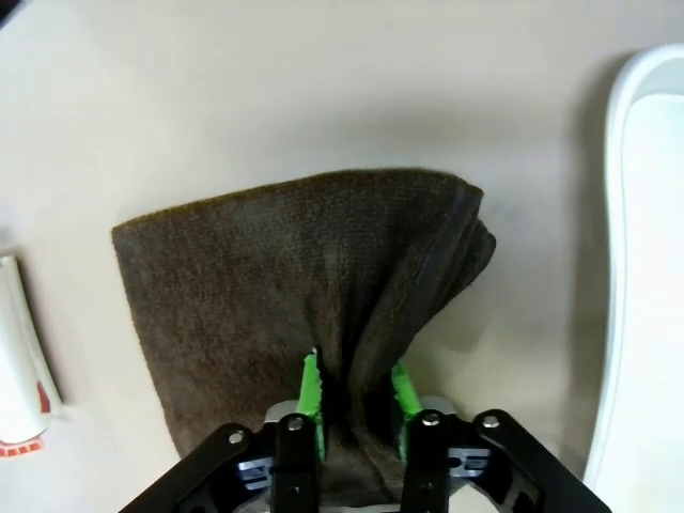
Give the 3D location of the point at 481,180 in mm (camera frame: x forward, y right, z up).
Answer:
(135, 51, 31)

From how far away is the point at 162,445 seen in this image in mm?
193

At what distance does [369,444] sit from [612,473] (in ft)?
0.46

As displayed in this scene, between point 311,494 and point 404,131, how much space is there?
119 millimetres

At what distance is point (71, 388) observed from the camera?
20.0 centimetres

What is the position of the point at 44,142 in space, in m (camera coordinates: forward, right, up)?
(0.163, -0.165, 0.067)

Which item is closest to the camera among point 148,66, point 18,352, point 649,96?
point 649,96

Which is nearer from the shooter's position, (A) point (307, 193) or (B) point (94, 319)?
(A) point (307, 193)

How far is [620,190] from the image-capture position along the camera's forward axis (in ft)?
0.33

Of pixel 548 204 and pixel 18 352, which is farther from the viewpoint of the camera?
pixel 18 352

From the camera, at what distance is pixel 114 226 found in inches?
6.50

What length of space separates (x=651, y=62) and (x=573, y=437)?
0.16m

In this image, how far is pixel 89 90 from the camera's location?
0.498 feet

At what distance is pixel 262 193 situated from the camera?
148 mm

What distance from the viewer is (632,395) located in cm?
13.9

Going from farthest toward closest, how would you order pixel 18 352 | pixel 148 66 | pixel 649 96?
pixel 18 352 → pixel 148 66 → pixel 649 96

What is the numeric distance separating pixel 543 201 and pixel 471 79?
0.172ft

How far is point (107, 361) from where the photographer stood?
0.610 ft

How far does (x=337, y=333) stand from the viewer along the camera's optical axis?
0.473 ft

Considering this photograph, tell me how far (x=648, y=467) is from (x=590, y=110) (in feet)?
0.62

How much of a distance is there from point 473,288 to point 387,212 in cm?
4.4

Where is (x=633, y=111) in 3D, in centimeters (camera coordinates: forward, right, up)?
(11.3, 11.3, 5.9)

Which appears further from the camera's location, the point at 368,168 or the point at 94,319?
the point at 94,319
